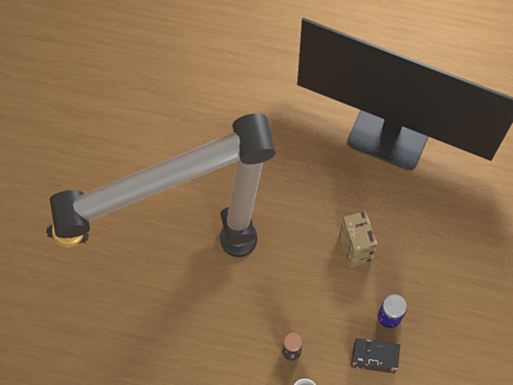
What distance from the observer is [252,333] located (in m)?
2.806

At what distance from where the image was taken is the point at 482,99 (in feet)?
8.510

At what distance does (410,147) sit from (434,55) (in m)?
0.332

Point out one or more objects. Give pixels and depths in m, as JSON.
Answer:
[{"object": "box", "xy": [375, 355], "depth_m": 2.703}, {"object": "can", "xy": [292, 346], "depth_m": 2.657}]

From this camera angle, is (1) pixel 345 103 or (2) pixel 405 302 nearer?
(2) pixel 405 302

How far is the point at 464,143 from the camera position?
2.853 m

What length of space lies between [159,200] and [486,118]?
97.4cm

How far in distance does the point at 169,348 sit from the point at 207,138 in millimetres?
650

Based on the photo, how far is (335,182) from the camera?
9.735 feet

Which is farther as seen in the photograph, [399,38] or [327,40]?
[399,38]

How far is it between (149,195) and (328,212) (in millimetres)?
792

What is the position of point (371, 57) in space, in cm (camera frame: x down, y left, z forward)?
(-35.8, -30.5, 263.9)

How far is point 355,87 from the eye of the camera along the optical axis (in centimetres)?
282.4

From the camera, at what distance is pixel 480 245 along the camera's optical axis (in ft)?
9.499

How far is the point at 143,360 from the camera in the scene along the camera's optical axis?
2780 mm

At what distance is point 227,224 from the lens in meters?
2.748

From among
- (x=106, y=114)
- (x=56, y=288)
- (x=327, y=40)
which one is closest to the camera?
(x=327, y=40)

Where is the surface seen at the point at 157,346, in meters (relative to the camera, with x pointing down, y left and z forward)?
(0.430, 0.278, 2.794)
